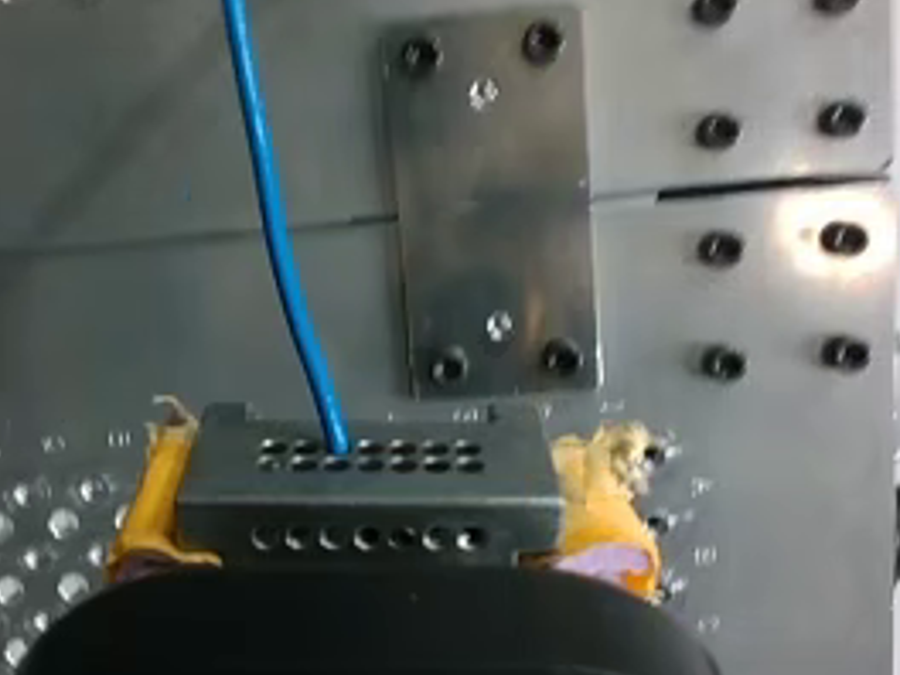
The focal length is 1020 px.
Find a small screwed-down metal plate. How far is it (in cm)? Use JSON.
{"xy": [482, 73], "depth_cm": 28.2}
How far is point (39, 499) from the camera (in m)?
0.305
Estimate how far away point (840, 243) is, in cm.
28.3
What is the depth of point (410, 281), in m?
0.291
